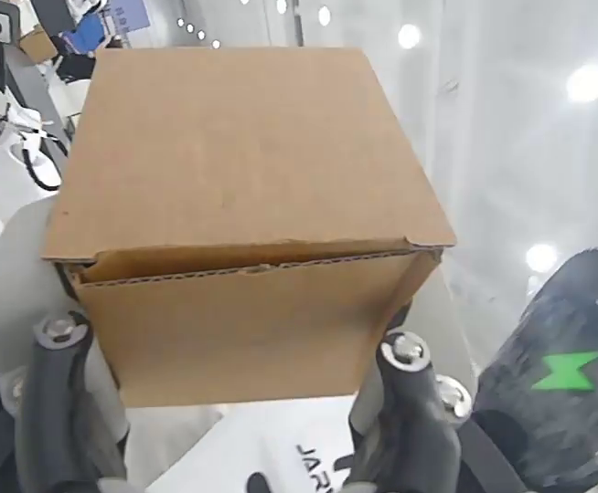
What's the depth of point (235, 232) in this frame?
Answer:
about 8.3 centimeters
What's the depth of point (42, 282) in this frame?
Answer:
about 8.0 centimeters
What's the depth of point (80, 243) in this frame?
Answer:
about 7.7 centimeters
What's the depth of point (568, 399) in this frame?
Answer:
about 39.4 centimeters
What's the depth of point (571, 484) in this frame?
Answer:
about 39.6 centimeters
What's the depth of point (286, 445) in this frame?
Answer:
about 35.7 centimeters
